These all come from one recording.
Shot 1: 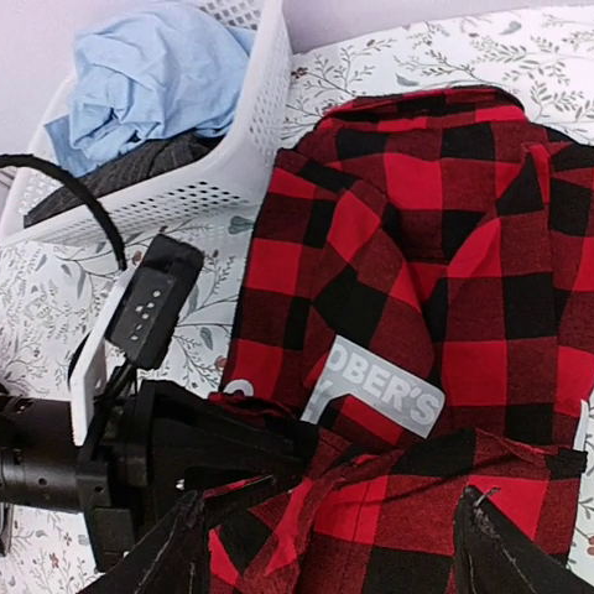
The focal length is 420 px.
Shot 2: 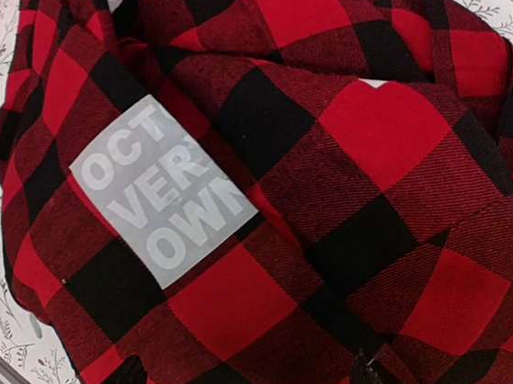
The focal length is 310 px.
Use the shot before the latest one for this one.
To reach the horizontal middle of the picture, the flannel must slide left.
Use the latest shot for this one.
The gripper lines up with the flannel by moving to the right.
